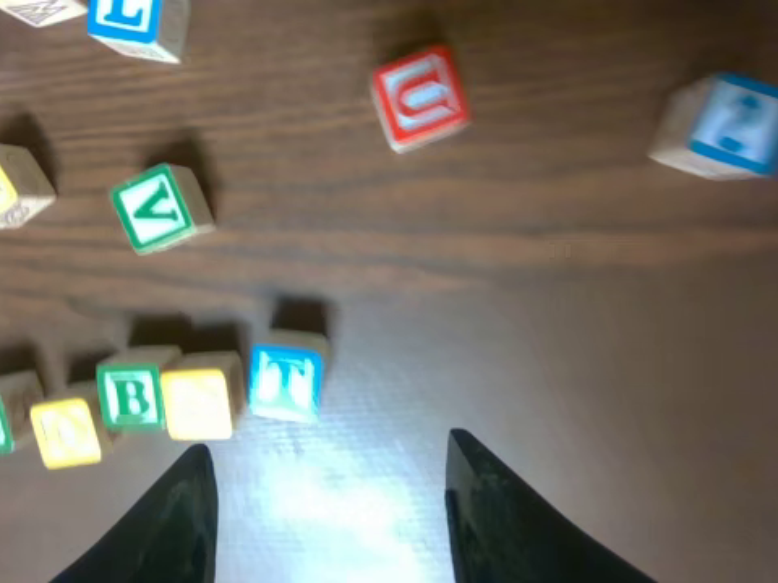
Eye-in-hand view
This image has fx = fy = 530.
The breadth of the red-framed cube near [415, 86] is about 3.3 centimetres.
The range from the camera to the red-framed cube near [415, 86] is 20.2 centimetres.
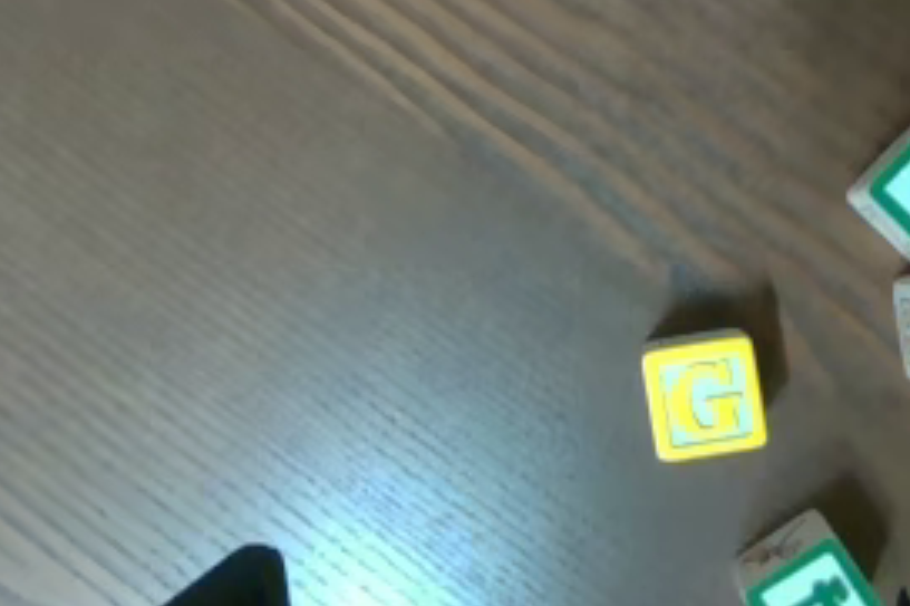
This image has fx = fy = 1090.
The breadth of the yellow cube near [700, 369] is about 2.9 centimetres.
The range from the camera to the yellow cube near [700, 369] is 29.4 centimetres.
